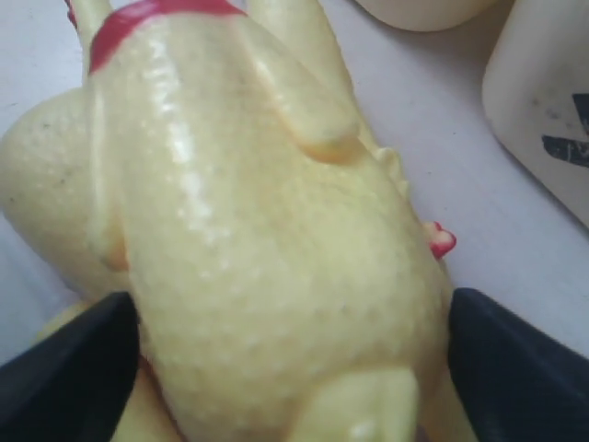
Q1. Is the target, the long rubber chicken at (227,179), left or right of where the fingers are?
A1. For alignment with the long rubber chicken at (227,179), the direction of travel is left.

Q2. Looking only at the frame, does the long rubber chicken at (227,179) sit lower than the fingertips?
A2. No.

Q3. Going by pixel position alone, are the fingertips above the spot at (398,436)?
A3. Yes.

